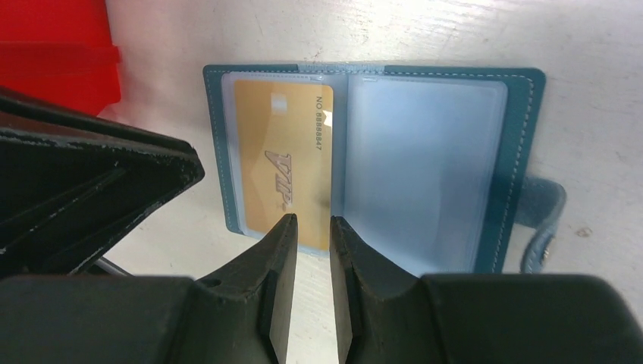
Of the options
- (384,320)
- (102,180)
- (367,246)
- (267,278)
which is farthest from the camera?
(102,180)

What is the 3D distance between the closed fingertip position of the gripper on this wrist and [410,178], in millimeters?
50

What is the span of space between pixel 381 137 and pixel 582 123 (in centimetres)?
7.6

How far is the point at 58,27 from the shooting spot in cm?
17.3

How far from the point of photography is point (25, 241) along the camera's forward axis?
11.1 cm

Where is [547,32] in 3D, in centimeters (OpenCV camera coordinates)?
(8.1, -5.3, 11.5)

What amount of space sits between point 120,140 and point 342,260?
9.7cm

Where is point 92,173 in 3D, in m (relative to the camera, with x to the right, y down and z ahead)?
(-0.083, -0.003, 0.120)

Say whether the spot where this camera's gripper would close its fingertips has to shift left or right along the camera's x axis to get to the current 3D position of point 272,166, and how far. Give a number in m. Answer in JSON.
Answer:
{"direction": "left", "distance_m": 0.023}

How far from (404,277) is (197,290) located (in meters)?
0.053

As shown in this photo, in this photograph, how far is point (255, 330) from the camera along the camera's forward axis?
5.8cm

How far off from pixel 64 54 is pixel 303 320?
0.213m

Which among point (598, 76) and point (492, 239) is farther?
point (492, 239)

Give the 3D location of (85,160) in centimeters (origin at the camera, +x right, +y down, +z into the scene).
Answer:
(-8.3, -0.8, 11.6)

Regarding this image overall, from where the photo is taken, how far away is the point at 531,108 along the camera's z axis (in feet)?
0.409

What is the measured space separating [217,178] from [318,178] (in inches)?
2.97

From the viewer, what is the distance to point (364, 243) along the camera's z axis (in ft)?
0.342

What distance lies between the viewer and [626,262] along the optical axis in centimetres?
13.0

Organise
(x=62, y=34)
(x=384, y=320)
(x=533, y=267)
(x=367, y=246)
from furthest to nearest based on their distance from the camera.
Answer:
(x=62, y=34) → (x=533, y=267) → (x=367, y=246) → (x=384, y=320)

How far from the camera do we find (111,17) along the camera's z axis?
0.657ft

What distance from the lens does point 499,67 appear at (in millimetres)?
125

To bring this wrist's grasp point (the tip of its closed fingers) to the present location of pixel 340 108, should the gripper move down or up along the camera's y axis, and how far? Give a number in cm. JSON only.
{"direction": "up", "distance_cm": 5.2}

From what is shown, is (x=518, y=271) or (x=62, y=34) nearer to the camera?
(x=518, y=271)

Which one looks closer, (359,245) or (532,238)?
(359,245)

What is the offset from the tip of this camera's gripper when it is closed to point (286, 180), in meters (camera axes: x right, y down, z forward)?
(-0.015, -0.019, 0.033)

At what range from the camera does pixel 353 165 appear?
6.43 inches

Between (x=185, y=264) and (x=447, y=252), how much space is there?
0.658 feet
